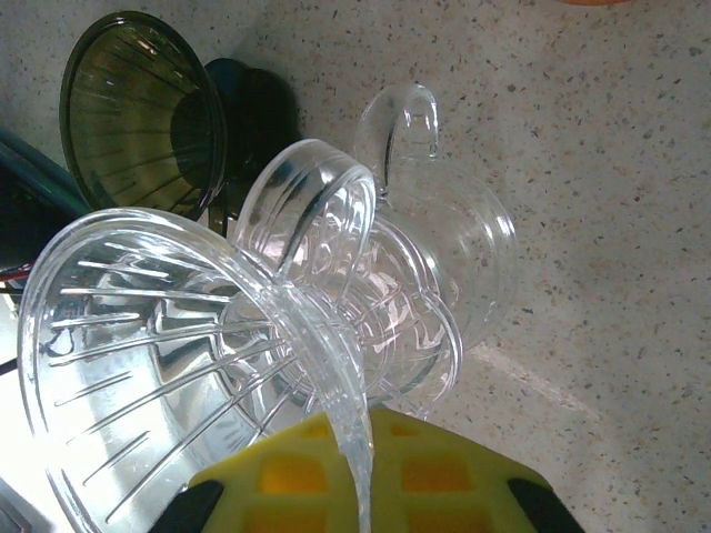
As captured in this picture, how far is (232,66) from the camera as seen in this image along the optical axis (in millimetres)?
255

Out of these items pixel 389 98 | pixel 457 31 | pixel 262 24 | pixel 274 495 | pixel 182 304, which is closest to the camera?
pixel 274 495

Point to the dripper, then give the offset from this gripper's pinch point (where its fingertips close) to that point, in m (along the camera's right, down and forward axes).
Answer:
(167,343), offset (-0.065, -0.010, 0.051)

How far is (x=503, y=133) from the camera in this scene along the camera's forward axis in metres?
0.212

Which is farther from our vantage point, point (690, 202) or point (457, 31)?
point (457, 31)

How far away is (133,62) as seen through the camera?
21.6cm

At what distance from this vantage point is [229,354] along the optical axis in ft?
0.508

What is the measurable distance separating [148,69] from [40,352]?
0.163 metres

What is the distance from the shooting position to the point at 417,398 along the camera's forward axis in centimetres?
25.1

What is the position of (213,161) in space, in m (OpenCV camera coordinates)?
(-0.063, -0.048, 0.190)

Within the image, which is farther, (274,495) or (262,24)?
(262,24)

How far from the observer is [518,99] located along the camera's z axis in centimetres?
20.6

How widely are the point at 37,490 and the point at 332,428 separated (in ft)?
1.929

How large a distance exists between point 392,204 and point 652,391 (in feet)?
0.523

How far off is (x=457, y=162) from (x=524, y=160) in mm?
33

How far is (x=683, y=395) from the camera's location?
0.669 feet

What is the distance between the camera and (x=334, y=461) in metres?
0.069

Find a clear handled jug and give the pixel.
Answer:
(444,222)

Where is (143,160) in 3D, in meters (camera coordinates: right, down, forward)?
(-0.124, -0.064, 0.251)
